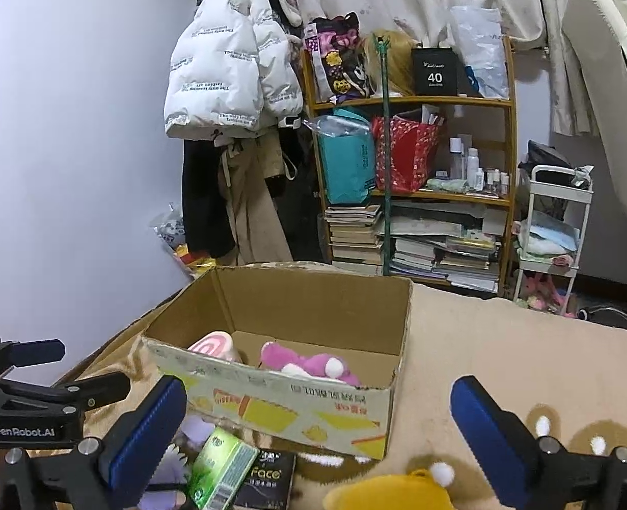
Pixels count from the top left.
**I'm trying to figure out if the spot at column 493, row 382 or the spot at column 311, row 478 is closer to the camera. Which?
[A] the spot at column 311, row 478 [B] the spot at column 493, row 382**
A

**I'm trying to figure out if the black packet at pixel column 269, row 480 or the spot at column 119, row 64 is closer to the camera. Which?
[A] the black packet at pixel column 269, row 480 [B] the spot at column 119, row 64**
A

**I'm trying to figure out if the spot at column 335, row 194 or the spot at column 272, row 401 is closer to the camera. Which?
[A] the spot at column 272, row 401 [B] the spot at column 335, row 194**
A

**I'm trying to figure out if the spot at column 57, row 252 or the spot at column 579, row 334 is closer to the camera. Which?
[A] the spot at column 57, row 252 [B] the spot at column 579, row 334**
B

**What's the length of the vector from the spot at column 57, row 252 to the black packet at pixel column 269, row 480?
[A] 41.0 cm [B] 112.2 cm [C] 67.8 cm**
B

**Work out how far the spot at column 311, row 478 is from the spot at column 579, row 334.
[A] 41.7 cm [B] 27.4 cm**
A

